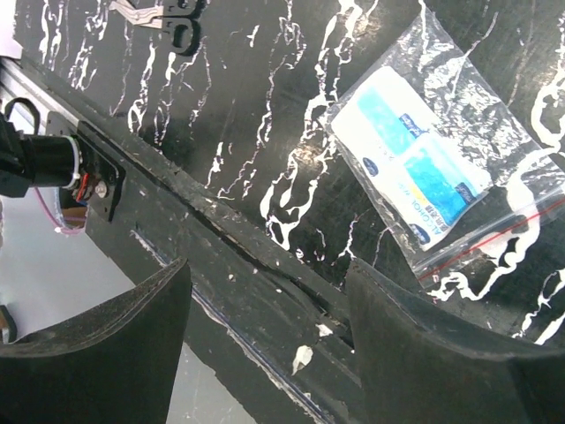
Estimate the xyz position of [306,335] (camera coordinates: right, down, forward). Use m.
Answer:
(0.018, 0.093, 0.288)

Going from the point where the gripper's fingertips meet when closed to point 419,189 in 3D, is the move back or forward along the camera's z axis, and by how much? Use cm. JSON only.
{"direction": "forward", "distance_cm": 6.9}

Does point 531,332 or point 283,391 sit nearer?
point 531,332

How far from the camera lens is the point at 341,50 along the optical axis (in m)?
0.251

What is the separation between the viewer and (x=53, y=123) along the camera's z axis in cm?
51.4

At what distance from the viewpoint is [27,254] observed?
624 millimetres

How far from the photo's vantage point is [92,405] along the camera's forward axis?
0.218ft

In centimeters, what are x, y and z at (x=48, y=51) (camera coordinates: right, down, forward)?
(-32.3, -22.1, 51.7)

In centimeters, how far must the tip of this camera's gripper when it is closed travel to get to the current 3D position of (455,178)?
12.4

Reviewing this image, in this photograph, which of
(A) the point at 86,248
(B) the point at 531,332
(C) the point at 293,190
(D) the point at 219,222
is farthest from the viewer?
(A) the point at 86,248

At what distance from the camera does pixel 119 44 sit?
407mm

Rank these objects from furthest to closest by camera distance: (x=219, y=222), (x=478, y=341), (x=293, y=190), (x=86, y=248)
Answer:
1. (x=86, y=248)
2. (x=219, y=222)
3. (x=293, y=190)
4. (x=478, y=341)

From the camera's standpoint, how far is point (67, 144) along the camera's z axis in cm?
45.0

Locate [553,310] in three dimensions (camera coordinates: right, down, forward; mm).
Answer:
(135, 49, 191)

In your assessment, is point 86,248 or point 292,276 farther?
point 86,248

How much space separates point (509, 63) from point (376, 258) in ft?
0.423

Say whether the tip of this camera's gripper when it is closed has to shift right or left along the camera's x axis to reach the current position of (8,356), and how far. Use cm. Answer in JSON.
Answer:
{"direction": "left", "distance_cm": 2.2}

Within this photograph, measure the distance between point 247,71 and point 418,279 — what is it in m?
0.199

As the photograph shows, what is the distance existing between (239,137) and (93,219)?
0.270 meters

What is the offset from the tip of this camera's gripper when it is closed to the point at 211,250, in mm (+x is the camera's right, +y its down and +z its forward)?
(-53, 16, 199)

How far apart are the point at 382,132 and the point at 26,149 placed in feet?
1.272

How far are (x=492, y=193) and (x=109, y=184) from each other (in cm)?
39.1

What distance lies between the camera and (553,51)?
0.603ft

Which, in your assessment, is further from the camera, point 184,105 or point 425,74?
point 184,105

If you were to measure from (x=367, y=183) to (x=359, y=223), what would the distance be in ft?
0.089

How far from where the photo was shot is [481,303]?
211 mm

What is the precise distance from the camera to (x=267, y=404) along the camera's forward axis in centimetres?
31.3
